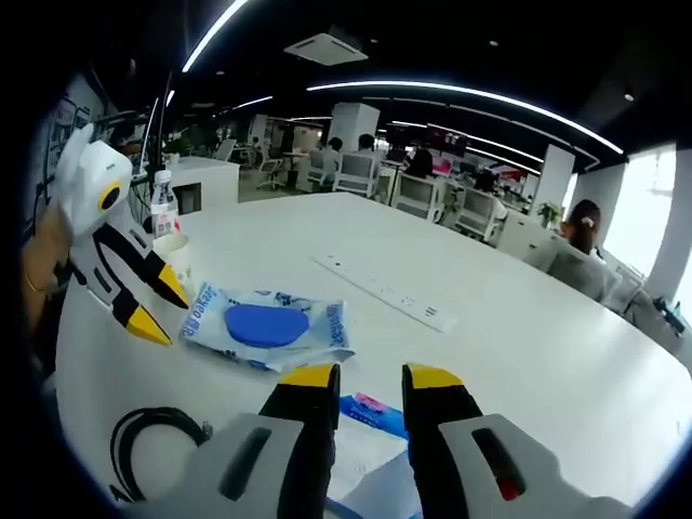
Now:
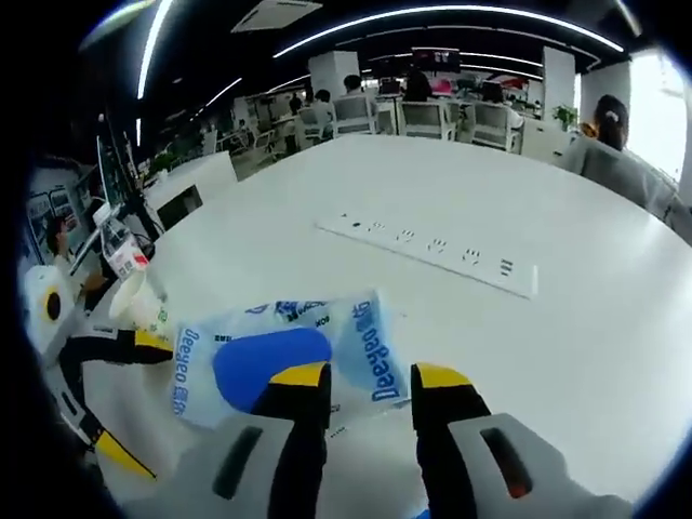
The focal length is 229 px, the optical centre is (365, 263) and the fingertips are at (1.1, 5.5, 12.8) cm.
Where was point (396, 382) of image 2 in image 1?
[344, 342]
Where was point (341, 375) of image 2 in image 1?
[311, 337]
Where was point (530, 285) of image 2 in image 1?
[444, 326]
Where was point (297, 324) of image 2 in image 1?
[288, 307]
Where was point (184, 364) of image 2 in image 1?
[202, 307]
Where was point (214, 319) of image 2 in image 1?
[230, 290]
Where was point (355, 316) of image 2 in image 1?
[327, 310]
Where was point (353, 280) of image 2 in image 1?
[327, 294]
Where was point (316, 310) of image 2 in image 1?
[303, 303]
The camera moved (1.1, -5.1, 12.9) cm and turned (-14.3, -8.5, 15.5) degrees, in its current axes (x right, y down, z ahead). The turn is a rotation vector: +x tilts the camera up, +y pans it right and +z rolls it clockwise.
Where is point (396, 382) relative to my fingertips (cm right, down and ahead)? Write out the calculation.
In image 1: (344, 342)
Lens distortion: too large to triangulate
Depth ≈ 12.8 cm
Right of the camera ≈ 2.0 cm
Down from the camera ≈ 7.4 cm
From the fingertips = (right, down, depth) - fingertips = (2.0, 7.4, 12.8) - (1.1, 5.5, 12.8) = (0.9, 1.9, 0.0) cm
Would closing now pinch that exact spot? no
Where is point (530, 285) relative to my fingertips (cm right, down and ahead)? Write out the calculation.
In image 1: (444, 326)
Lens distortion: significant, but it mostly cancels in the depth
Corrected for the turn = (444, 326) rotated by (14.3, 8.5, -15.5) degrees = (489, 241)
Disparity in y = 241 - 285 = -44 px
Pixels from centre = 241 - 263 = -22 px
Depth = (focal length · move down - pixels from centre · move ahead) / disparity = (229 · (-5.1) - (-22) · 12.9) / (-44) = (-1167.9 - (-283.8)) / (-44) = -884.1 / (-44) = 20.1 cm
Right of the camera ≈ 17.9 cm
Down from the camera ≈ 2.4 cm
From the fingertips = (right, down, depth) - fingertips = (17.9, 2.4, 20.1) - (1.1, 5.5, 12.8) = (16.8, -3.1, 7.3) cm
Would closing now pinch that exact spot? no
